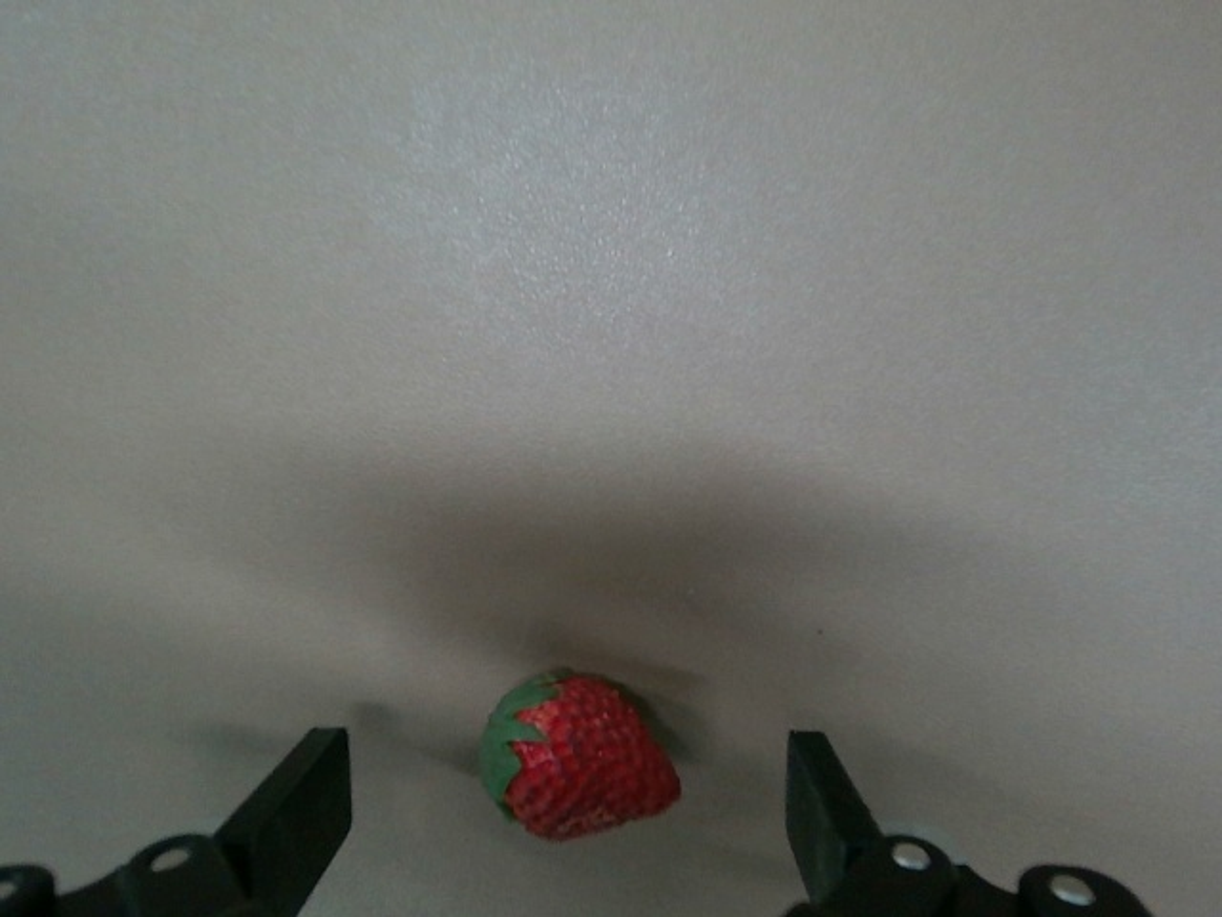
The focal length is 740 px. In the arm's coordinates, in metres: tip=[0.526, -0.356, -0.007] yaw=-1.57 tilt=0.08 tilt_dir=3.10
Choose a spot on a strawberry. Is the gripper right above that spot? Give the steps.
Strawberry: pixel (575, 765)
Where the gripper would land: (570, 746)
Gap right in the image ≈ 0.002 m
Gap up in the image ≈ 0.007 m (measured in the arm's xy plane; from this camera angle, the point appears below the landing spot)
Image right, in the arm's axes = (cos(yaw), sin(yaw)) = (cos(-1.57), sin(-1.57)) = (0.001, -1.000)
Image up, in the arm's axes = (-sin(yaw), cos(yaw)) = (1.000, 0.001)
Move = gap right · image right + gap up · image up = 0.002 · (0.001, -1.000) + 0.007 · (1.000, 0.001) = (0.007, -0.002) m
Goal = tip + move = (0.526, -0.356) + (0.007, -0.002) = (0.533, -0.358) m
Distance to move = √(0.007² + (-0.002)²) = 0.007 m
Lined up (within 0.02 m)? 0.007 < 0.02, so yes
